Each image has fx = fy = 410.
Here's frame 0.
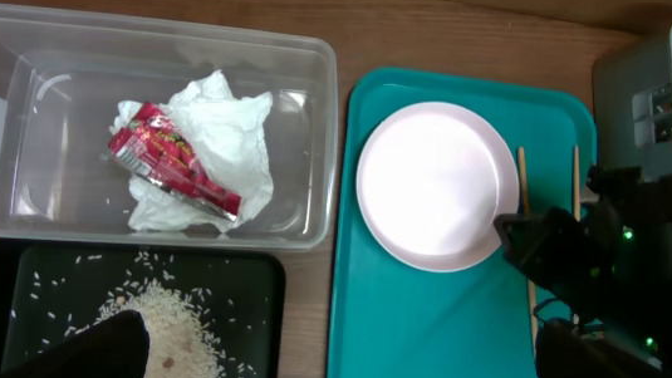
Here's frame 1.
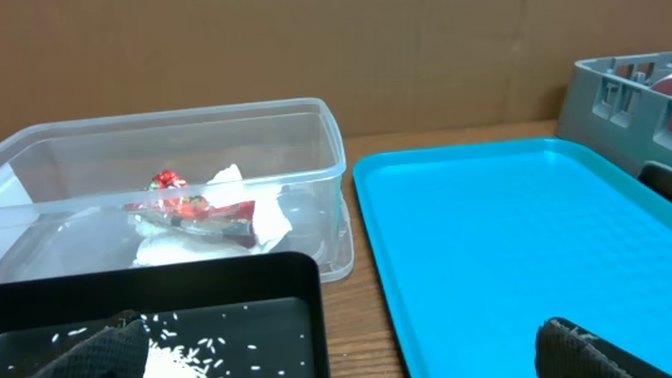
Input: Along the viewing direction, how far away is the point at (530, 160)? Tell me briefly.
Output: 523 millimetres or so.
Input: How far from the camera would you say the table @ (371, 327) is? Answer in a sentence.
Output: It's about 308 millimetres away.
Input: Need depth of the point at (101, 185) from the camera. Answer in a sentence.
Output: That's 467 millimetres.
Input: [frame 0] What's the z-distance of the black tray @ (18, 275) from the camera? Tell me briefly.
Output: Approximately 398 millimetres.
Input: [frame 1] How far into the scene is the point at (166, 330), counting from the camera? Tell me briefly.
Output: Somewhere near 313 millimetres.
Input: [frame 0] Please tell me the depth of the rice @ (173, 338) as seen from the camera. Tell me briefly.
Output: Approximately 406 millimetres.
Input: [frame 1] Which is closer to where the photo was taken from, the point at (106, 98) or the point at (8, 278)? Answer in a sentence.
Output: That's the point at (8, 278).
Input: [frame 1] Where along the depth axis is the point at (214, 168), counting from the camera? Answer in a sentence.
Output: I'd estimate 484 millimetres.
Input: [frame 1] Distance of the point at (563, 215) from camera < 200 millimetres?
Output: No.
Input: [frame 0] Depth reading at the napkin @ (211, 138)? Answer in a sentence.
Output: It's 421 millimetres away.
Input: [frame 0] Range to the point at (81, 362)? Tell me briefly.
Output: Depth: 73 millimetres.
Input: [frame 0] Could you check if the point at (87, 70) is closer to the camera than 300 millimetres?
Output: No.
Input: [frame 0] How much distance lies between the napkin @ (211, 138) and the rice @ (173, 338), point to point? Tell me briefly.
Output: Estimated: 203 millimetres.
